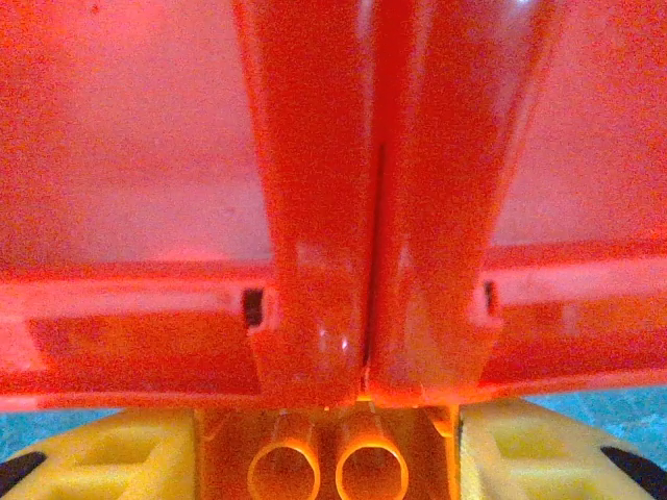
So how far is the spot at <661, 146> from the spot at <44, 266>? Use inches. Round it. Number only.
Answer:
6
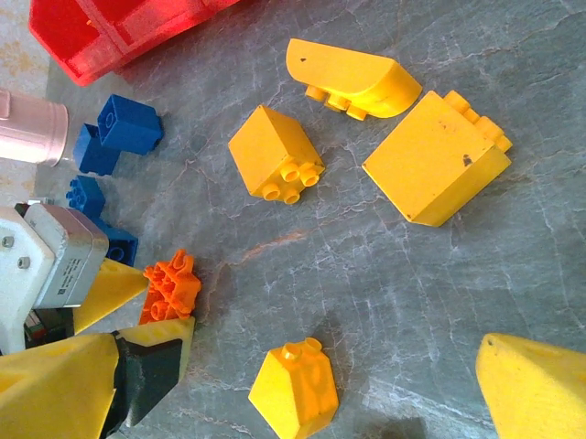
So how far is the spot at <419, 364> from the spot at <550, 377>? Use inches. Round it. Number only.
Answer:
4
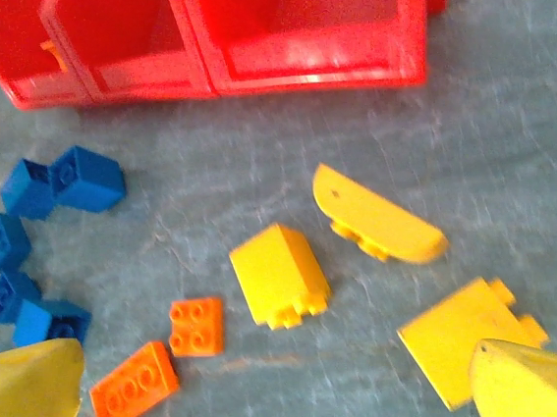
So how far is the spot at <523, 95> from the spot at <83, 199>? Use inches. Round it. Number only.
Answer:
11
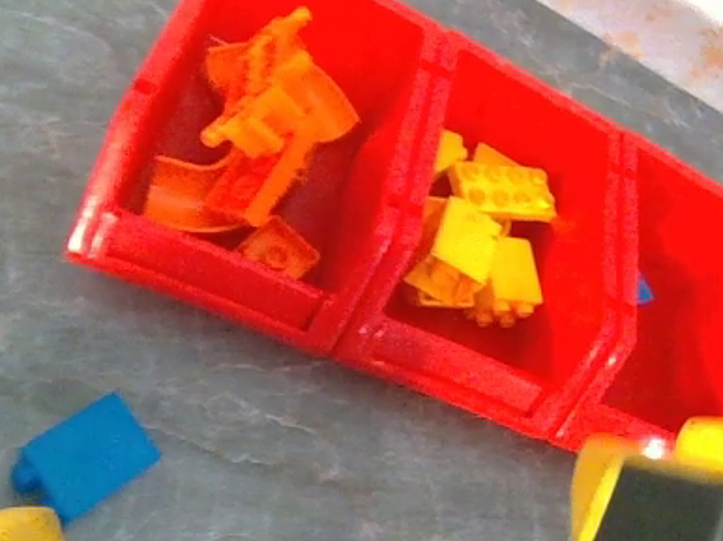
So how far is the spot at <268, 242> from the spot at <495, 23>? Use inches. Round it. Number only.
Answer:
11
